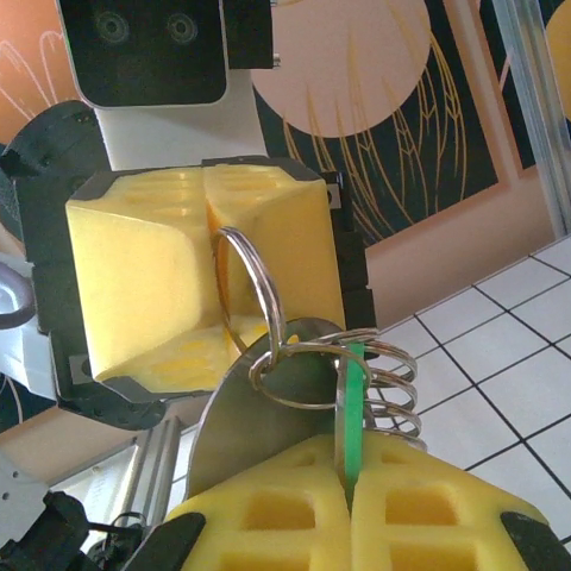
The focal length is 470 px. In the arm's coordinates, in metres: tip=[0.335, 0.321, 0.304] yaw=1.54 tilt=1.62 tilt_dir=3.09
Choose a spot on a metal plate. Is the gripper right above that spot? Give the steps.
Metal plate: at (244, 427)
Where the gripper would land: (351, 463)
Offset right in the image ≈ -0.011 m
Offset up in the image ≈ -0.007 m, ignoring height (the point only appears above the landing spot because of the viewpoint)
Image right, in the arm's axes = (cos(yaw), sin(yaw)) = (cos(1.54), sin(1.54)) = (0.031, 1.000)
Image up, in the arm's axes = (-sin(yaw), cos(yaw)) = (-1.000, 0.031)
Move = offset right × image right + offset up × image up = -0.011 × (0.031, 1.000) + (-0.007) × (-1.000, 0.031) = (0.007, -0.011) m
Goal = tip + move = (0.335, 0.321) + (0.007, -0.011) = (0.342, 0.310) m
Length of the move = √(0.007² + (-0.011)²) = 0.013 m
Lined up (within 0.02 m)? 0.013 < 0.02, so yes
